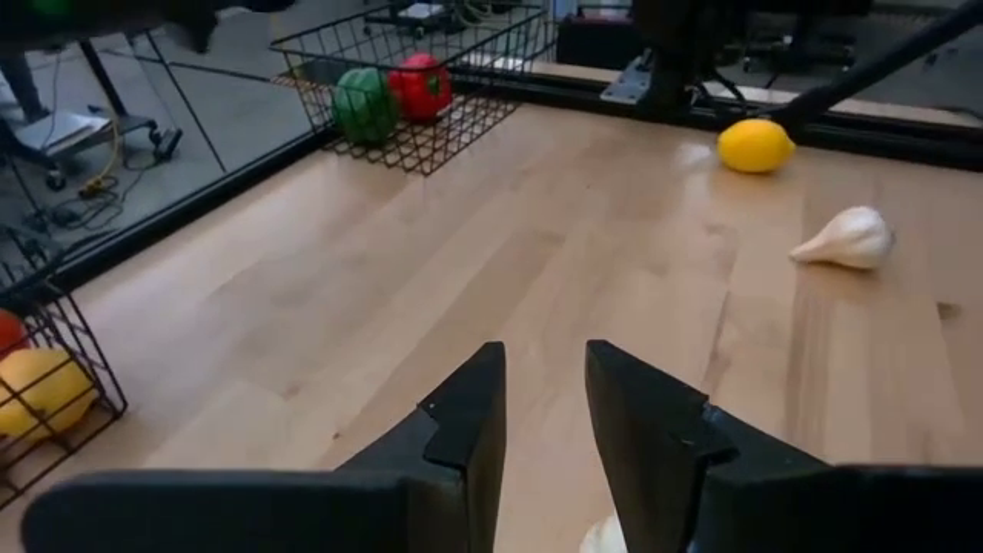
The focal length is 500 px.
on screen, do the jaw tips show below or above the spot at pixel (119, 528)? above
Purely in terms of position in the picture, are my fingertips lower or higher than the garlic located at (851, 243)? lower
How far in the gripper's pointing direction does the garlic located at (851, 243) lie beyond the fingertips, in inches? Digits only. 10.8
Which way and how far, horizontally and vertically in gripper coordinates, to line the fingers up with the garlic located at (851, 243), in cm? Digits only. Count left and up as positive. [-26.6, -4.7]
